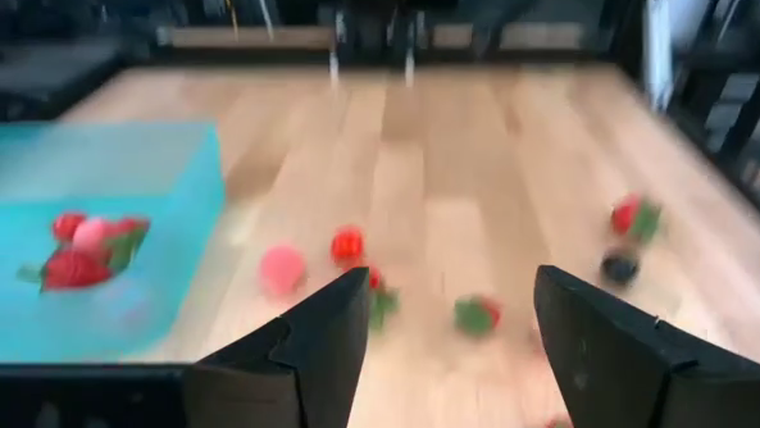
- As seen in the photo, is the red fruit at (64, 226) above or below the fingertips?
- The red fruit at (64, 226) appears above the fingertips in the photo.
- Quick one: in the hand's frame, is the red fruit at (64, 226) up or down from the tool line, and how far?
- The gripper should go 6 cm down.
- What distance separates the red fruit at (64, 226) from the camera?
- 31 cm.
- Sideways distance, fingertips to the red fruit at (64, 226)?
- Just about 28 cm to the left.
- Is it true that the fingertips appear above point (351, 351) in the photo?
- Yes.
